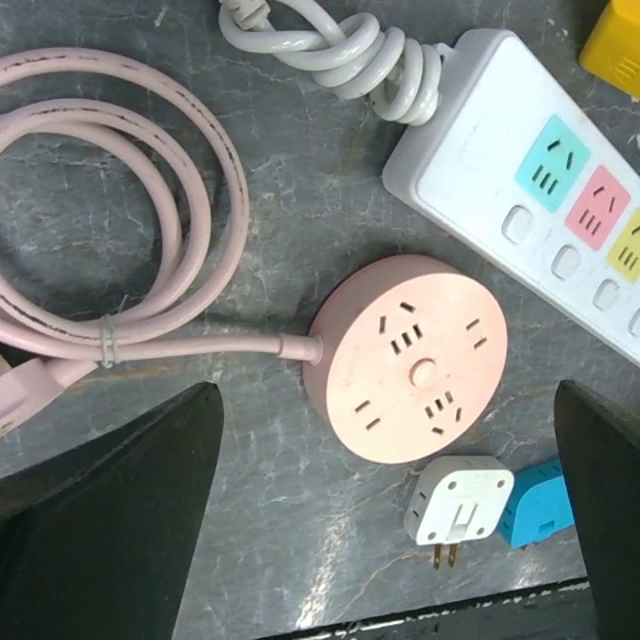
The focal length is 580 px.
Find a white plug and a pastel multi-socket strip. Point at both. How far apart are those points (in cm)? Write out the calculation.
White plug: at (464, 486), depth ≈ 34.2 cm
Pastel multi-socket strip: at (507, 170), depth ≈ 25.2 cm
Offset across the image ≈ 16.4 cm
Depth offset = 34.2 − 25.2 = 9.0 cm
Distance = √(offset across the image² + depth offset²) = √(16.4² + 9.0²) = 18.7 cm
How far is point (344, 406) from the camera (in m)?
0.259
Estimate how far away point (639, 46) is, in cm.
24.2
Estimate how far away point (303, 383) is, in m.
0.279
